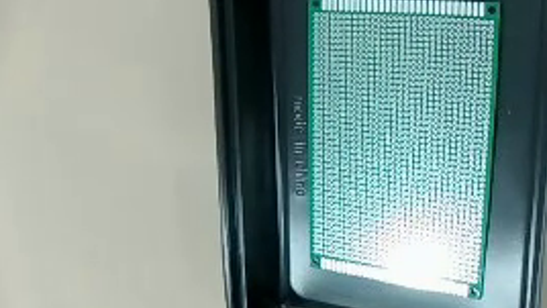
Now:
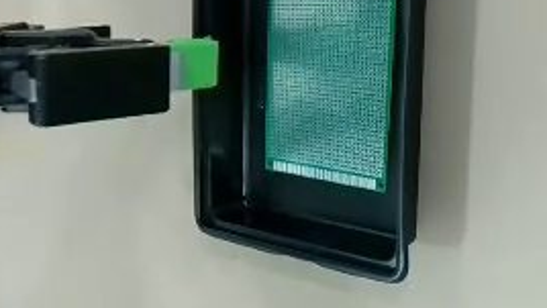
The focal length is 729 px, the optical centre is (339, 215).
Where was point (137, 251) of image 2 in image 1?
out of view
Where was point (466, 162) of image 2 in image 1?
out of view
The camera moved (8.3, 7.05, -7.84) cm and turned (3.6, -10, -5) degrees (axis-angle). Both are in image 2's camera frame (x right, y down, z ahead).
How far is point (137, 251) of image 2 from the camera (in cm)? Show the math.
Same point in image 1: out of view, so can't triangulate
Estimated depth ≈ 49.2 cm
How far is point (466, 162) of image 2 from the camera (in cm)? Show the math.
Same point in image 1: out of view, so can't triangulate
Estimated depth ≈ 33.2 cm
